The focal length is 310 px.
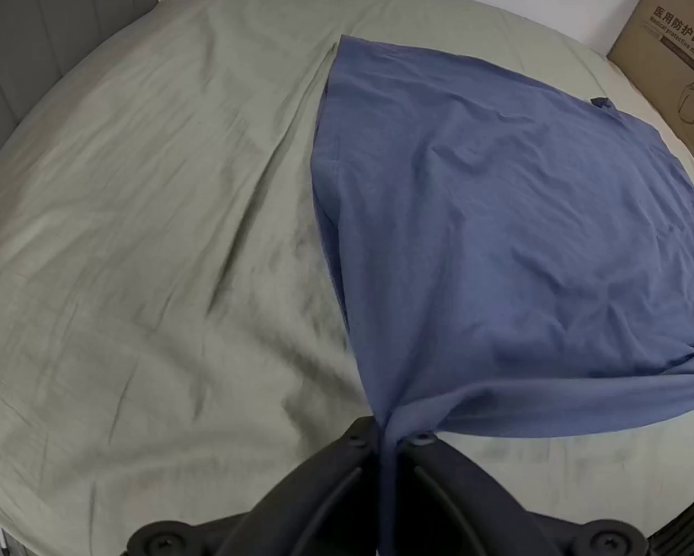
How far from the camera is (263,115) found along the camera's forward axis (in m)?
0.266

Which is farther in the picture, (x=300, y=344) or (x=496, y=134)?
(x=496, y=134)

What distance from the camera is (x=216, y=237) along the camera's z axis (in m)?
0.205

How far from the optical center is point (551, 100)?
305mm

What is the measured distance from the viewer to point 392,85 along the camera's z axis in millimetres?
271

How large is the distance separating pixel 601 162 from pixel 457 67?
0.667 feet

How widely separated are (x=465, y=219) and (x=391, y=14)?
1.678 ft

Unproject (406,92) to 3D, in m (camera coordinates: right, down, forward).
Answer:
(0.053, -0.180, 0.267)

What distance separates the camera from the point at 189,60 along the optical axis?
33.1cm

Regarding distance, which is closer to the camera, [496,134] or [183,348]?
[183,348]

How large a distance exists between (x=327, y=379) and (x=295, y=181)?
14.4 cm

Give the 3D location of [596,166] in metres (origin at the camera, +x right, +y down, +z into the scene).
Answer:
(0.267, -0.128, 0.256)

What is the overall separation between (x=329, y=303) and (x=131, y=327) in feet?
0.437

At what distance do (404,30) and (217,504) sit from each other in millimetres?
611

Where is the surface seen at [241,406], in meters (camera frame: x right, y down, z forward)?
(-0.060, 0.070, 0.160)

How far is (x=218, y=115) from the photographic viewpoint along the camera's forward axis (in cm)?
26.7

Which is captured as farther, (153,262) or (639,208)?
(639,208)

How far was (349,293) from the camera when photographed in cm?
18.2

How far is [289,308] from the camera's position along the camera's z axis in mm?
185

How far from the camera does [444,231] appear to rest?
0.646ft

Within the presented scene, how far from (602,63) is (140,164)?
115.3 cm
